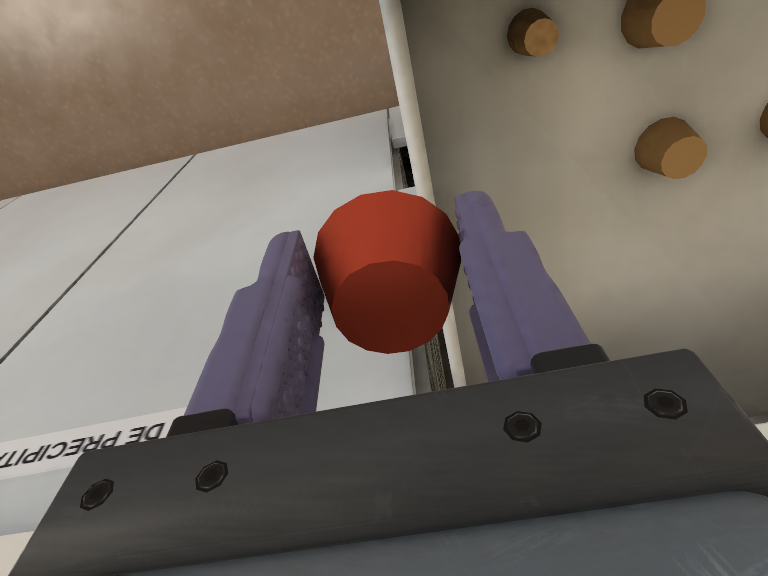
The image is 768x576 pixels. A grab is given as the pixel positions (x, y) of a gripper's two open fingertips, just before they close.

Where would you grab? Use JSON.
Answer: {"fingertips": [[633, 182], [699, 105]]}

